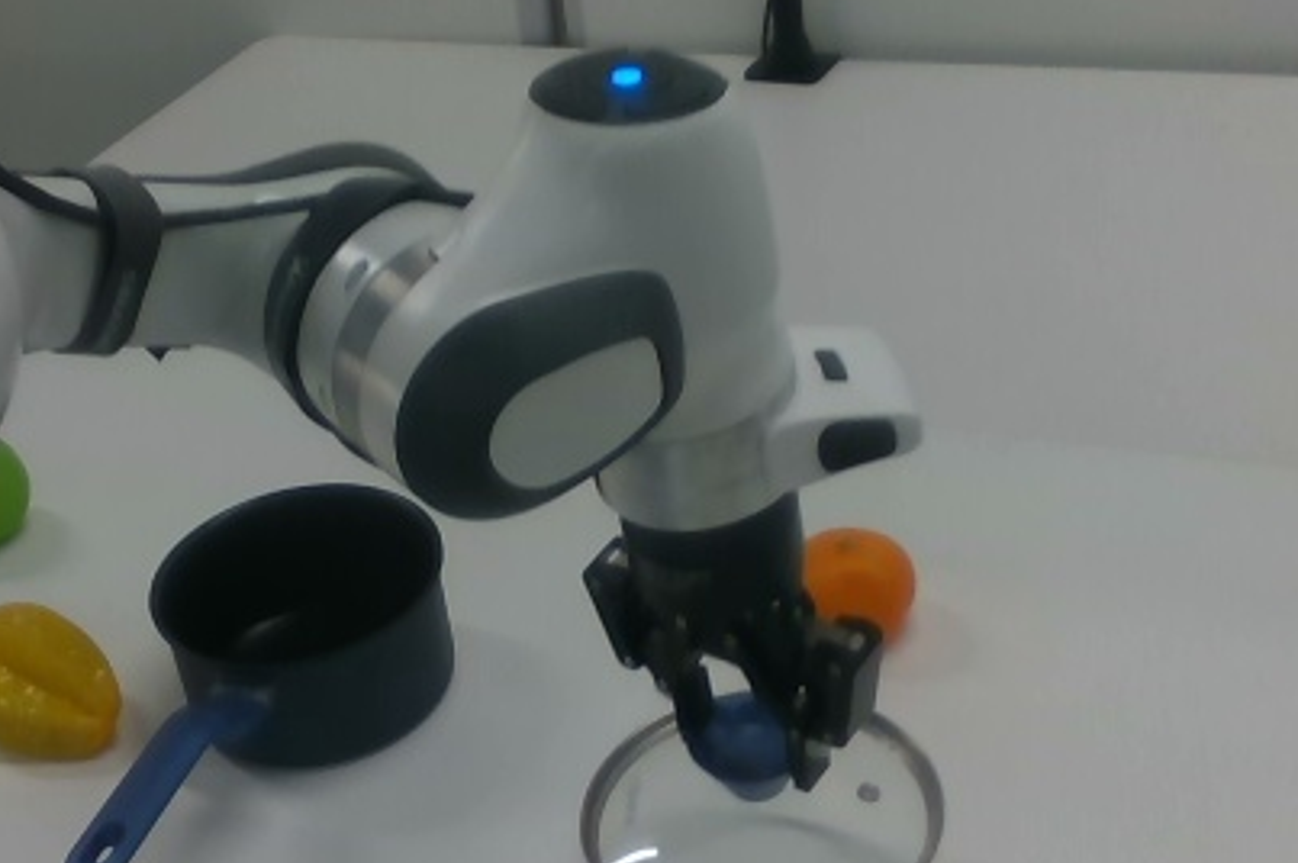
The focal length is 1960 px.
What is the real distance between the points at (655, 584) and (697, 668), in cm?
11.2
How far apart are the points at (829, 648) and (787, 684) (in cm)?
3.7
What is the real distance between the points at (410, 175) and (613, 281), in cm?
11.6
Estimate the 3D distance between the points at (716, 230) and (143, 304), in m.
0.21
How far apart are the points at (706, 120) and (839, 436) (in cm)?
14.9
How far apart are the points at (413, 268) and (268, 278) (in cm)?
7.3
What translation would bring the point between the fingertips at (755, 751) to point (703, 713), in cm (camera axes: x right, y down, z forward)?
-2.3, -1.7, 1.1
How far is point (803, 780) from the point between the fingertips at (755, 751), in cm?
3.7
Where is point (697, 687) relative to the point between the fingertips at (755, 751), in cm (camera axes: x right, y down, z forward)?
-2.7, -3.0, 0.0
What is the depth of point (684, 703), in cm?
90.0
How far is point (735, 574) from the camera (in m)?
0.79
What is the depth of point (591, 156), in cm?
66.1
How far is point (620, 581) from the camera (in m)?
0.88
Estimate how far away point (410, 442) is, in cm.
66.3
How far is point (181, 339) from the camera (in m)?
0.73
